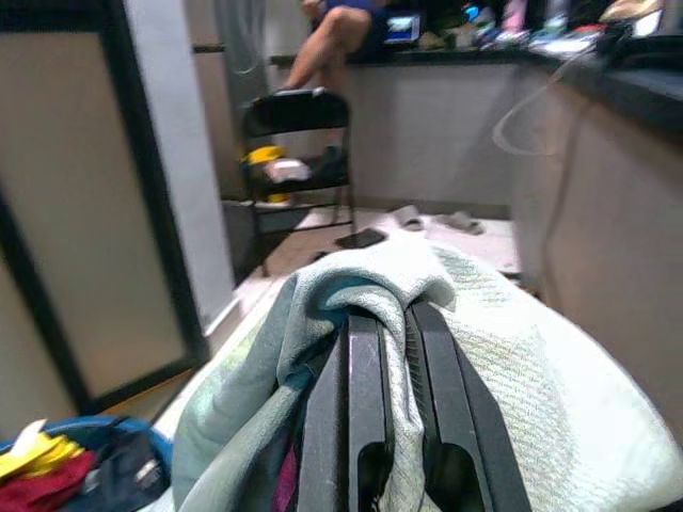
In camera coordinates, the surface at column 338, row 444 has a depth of 6.8 centimeters.
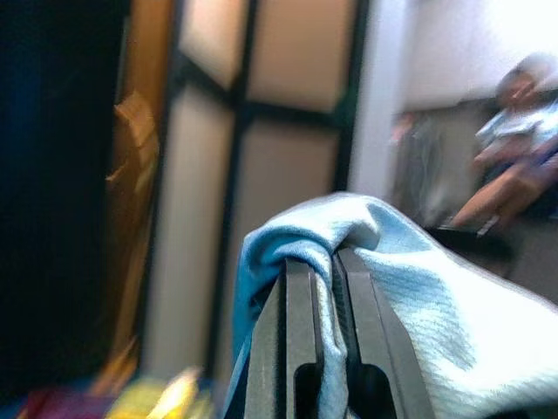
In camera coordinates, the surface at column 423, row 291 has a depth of 9.8 centimeters.
